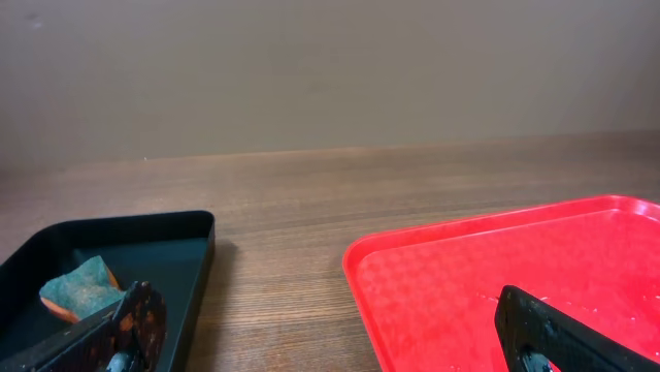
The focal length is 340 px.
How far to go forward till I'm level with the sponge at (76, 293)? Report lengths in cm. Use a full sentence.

The axial distance from the jaws to the sponge at (76, 293) is 14.9 cm.

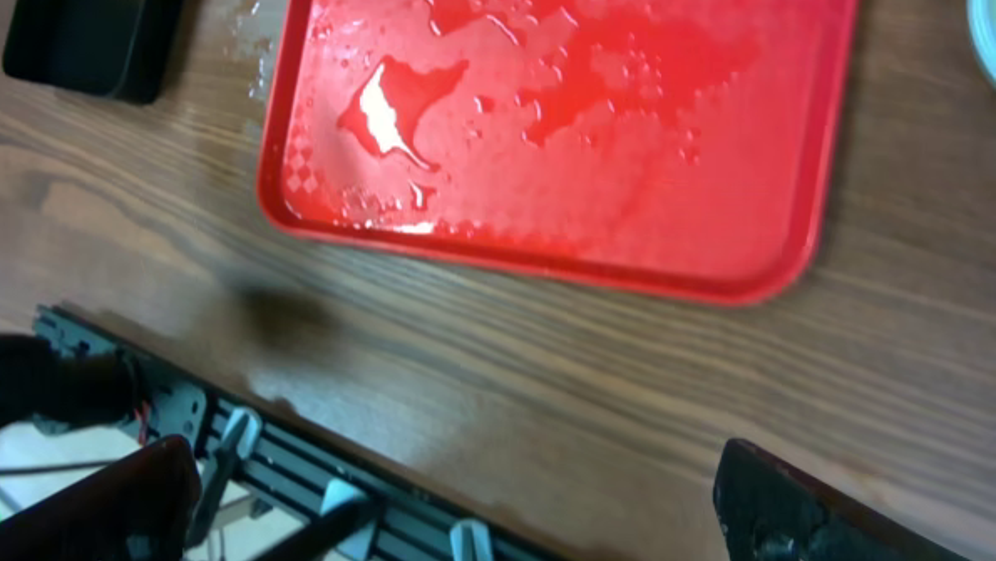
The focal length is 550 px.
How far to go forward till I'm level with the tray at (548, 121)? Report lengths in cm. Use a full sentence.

The axial distance from the jaws to the tray at (548, 121) is 32.1 cm.

